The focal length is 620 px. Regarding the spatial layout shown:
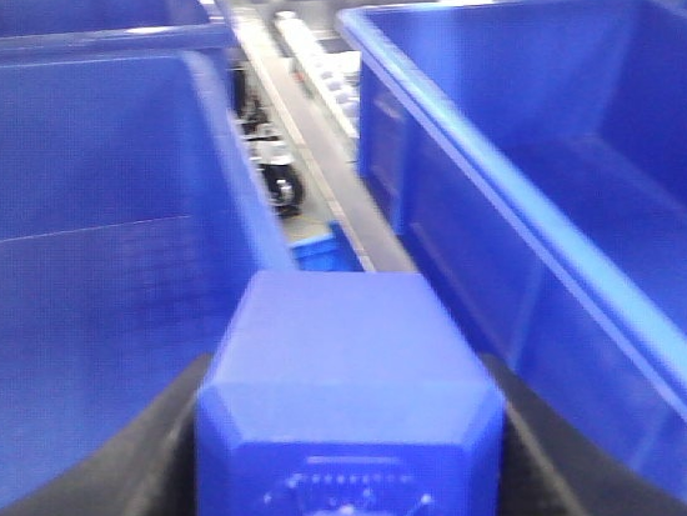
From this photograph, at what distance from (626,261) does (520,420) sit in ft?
1.77

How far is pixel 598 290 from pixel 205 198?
33.0 centimetres

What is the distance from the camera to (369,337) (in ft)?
0.34

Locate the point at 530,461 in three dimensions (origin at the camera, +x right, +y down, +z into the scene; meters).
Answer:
(0.024, 0.026, 0.080)

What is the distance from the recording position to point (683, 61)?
0.62 m

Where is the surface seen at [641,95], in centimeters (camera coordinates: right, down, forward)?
(32.6, -17.8, 67.5)

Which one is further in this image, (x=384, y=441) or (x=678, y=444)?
(x=678, y=444)

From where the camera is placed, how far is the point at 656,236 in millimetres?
604

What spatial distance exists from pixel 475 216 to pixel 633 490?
36.4 centimetres

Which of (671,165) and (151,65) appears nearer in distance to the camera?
(151,65)

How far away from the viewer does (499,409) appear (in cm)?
8.9

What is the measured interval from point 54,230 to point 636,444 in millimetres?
486

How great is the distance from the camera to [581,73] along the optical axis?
68.5 centimetres

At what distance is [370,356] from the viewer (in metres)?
0.10

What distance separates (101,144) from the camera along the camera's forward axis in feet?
1.70

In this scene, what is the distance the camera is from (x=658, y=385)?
27.2cm

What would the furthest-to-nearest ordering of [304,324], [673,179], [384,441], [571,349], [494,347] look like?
[673,179], [494,347], [571,349], [304,324], [384,441]

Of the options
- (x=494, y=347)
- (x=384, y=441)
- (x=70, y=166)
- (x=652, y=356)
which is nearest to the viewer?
(x=384, y=441)

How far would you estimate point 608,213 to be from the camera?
63.0cm

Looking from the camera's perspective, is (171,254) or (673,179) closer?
(171,254)

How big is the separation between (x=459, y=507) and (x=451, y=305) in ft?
1.41

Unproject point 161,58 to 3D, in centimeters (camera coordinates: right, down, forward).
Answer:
(-14.3, -15.8, 48.6)

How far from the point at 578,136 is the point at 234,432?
2.452 feet
